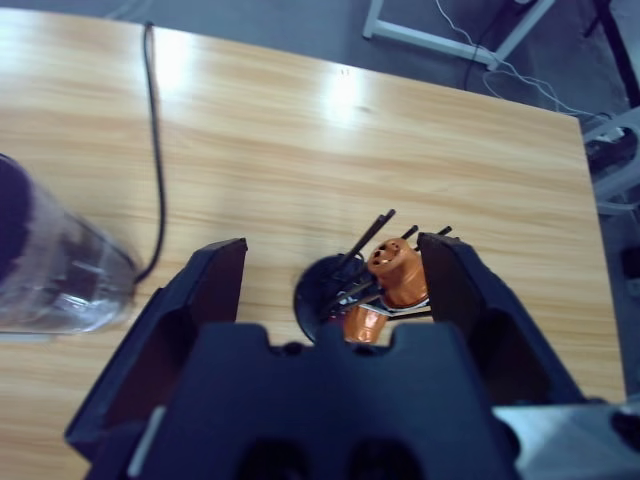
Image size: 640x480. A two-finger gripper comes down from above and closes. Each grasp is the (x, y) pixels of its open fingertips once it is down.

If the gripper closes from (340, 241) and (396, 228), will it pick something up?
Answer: Yes

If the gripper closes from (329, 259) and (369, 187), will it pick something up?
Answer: No

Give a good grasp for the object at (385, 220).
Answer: [[353, 221], [384, 248]]

